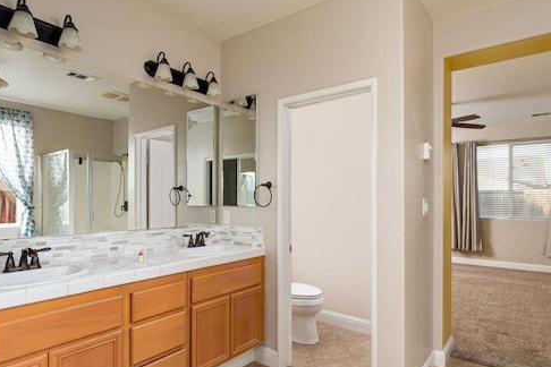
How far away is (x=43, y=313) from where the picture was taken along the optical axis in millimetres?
1557

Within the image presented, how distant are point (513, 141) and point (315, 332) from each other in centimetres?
544

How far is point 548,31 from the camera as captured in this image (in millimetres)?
2224

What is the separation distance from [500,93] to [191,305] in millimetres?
4573

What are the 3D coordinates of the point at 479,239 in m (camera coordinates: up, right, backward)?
(-1.06, 3.85, -6.34)

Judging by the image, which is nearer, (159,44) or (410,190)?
(410,190)

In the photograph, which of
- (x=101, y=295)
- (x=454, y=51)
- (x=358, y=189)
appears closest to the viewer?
(x=101, y=295)

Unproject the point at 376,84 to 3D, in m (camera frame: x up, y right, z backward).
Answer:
(0.62, 0.64, -2.16)

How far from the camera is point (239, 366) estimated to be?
8.57 feet

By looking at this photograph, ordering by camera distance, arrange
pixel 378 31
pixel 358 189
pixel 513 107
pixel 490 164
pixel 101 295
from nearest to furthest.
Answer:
pixel 101 295
pixel 378 31
pixel 358 189
pixel 513 107
pixel 490 164

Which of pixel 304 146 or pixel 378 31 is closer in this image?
pixel 378 31

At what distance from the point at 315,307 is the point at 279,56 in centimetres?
210

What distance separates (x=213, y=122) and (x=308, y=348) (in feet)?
6.83

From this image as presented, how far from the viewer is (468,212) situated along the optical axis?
6.40 m

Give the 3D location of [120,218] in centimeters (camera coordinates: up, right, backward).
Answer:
(-24, -104, -242)

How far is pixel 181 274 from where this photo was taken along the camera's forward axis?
7.00 ft

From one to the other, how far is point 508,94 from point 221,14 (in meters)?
3.92

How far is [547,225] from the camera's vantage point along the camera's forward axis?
5.78 meters

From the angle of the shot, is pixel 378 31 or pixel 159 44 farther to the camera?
pixel 159 44

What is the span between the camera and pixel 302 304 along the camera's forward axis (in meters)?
2.98

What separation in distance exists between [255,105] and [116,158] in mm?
1087

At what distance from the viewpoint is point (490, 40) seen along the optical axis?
2450 mm

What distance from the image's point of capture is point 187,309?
7.09 ft
